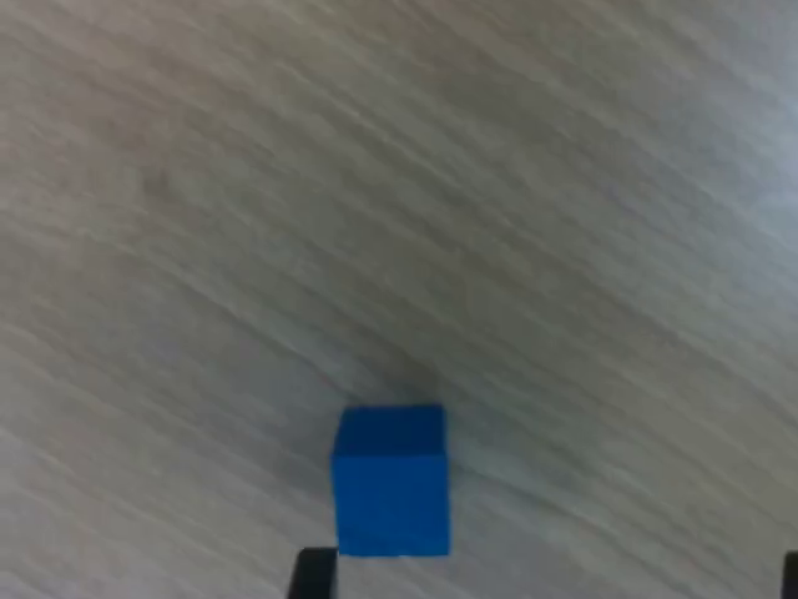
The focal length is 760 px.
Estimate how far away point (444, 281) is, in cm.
17.8
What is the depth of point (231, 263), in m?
0.178
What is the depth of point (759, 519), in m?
0.195
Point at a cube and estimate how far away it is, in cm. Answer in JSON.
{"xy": [389, 452], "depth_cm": 16.6}
